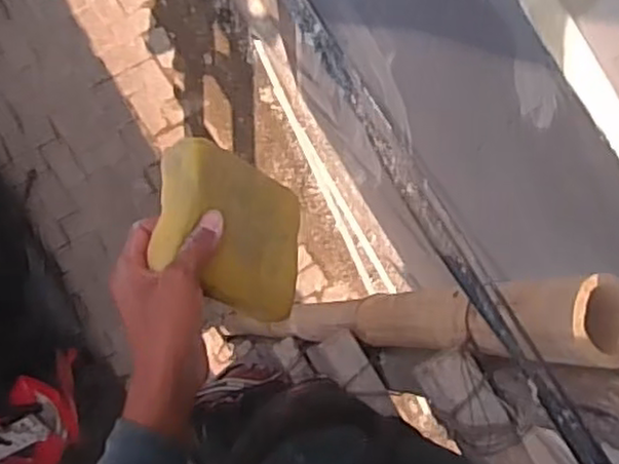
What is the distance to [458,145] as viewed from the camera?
4.237 ft

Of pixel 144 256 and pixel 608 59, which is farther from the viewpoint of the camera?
pixel 608 59

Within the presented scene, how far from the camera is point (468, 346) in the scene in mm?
511

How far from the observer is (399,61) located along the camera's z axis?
137.4cm

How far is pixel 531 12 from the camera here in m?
0.755

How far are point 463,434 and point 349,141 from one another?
1.912 meters

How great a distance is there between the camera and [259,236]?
0.613 meters

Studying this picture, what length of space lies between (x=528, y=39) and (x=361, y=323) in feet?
1.225

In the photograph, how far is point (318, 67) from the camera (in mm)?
2326

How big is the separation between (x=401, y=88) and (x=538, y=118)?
1.905ft

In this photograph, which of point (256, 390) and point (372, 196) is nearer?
point (256, 390)

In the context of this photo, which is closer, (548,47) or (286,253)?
(286,253)

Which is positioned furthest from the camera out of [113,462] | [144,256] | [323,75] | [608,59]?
[323,75]

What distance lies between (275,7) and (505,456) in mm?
2584

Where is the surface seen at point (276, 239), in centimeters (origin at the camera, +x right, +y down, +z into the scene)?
(-2.9, 0.7, 63.3)

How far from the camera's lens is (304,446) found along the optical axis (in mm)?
621

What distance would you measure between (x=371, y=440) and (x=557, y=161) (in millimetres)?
490

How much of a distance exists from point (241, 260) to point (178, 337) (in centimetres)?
10.7

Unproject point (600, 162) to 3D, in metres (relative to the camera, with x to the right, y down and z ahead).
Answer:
(0.332, -0.079, 0.799)

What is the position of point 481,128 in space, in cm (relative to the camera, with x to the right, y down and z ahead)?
(27.6, -16.5, 112.9)

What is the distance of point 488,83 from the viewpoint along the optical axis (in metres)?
1.002

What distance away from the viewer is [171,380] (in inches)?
19.42

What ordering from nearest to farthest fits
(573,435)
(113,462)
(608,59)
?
(573,435)
(113,462)
(608,59)
